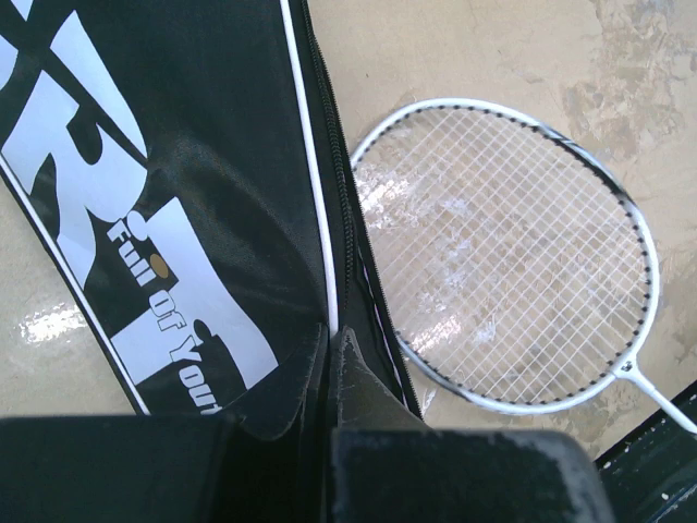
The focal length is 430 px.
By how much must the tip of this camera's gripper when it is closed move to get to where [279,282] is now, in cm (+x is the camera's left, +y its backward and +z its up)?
(1.9, -0.6, 1.8)

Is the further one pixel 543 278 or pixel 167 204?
pixel 543 278

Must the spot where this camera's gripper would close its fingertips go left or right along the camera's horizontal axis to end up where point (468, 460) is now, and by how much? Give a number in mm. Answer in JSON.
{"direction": "right", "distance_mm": 17}

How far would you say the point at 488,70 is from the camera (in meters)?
0.358

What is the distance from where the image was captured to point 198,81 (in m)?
0.156

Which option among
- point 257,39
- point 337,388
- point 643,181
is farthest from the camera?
point 643,181

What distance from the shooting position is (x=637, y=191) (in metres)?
0.392

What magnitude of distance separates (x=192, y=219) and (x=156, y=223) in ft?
0.083

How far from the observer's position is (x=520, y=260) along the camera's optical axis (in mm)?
346

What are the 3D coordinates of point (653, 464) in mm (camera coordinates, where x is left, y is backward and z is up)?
(-255, -359, -171)

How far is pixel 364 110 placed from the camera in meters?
0.321

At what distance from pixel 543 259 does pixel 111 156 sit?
12.47 inches

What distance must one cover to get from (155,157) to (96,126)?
4.2 cm

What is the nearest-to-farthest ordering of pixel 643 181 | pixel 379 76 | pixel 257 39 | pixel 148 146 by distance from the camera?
pixel 257 39, pixel 148 146, pixel 379 76, pixel 643 181

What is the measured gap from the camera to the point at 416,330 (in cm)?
31.4

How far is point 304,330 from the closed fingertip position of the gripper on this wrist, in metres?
0.010

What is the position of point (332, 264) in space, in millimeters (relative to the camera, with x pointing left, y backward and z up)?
(7, -135, 0)

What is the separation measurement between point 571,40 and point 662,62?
0.369 feet

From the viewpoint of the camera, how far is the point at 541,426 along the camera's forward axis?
337mm

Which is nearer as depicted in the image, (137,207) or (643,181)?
(137,207)

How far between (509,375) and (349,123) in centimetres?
23.0

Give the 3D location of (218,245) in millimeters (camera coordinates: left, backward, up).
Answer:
(54, -168, 8)

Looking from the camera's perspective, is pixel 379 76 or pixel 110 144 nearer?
pixel 110 144

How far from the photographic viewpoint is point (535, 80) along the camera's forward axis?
37.1 centimetres

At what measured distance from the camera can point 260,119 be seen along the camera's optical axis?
0.476 feet

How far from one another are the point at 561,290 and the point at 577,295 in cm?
1.7

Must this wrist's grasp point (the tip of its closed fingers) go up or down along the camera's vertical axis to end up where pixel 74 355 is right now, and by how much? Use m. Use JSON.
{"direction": "down", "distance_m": 0.029}
